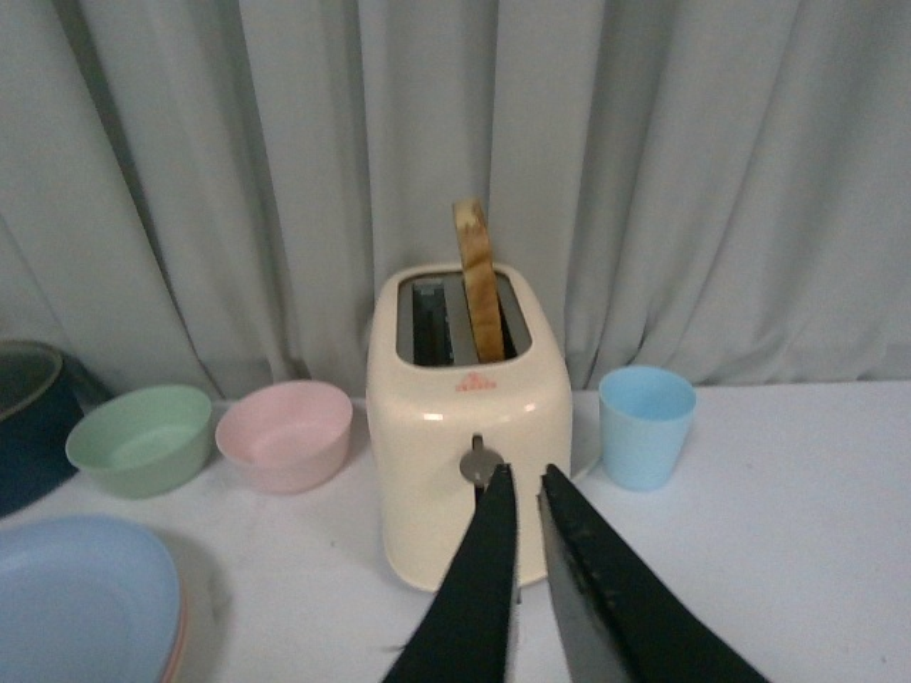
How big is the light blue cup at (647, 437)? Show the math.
Actual span ~ 10.3 cm
Edges: (647, 366), (647, 490)
Span in the image = 490 - 366 = 124 px
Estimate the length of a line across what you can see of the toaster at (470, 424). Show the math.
Actual span ~ 11.8 cm
Edges: (370, 431), (571, 418)
Span in the image = sqrt((571 - 370)**2 + (431 - 418)**2) = 201 px
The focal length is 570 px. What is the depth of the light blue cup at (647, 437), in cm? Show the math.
Depth = focal length * actual span / span in the image = 570 * 10.3 / 124 = 47.3 cm
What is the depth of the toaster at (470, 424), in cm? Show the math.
Depth = focal length * actual span / span in the image = 570 * 11.8 / 201 = 33.5 cm
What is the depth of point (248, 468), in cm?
45.3
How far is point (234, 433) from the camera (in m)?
0.505
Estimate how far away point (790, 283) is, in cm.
50.5
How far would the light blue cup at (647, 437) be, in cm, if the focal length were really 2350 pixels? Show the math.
Depth = focal length * actual span / span in the image = 2350 * 10.3 / 124 = 195.2 cm
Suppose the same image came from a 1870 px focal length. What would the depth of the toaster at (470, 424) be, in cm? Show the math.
Depth = focal length * actual span / span in the image = 1870 * 11.8 / 201 = 109.8 cm
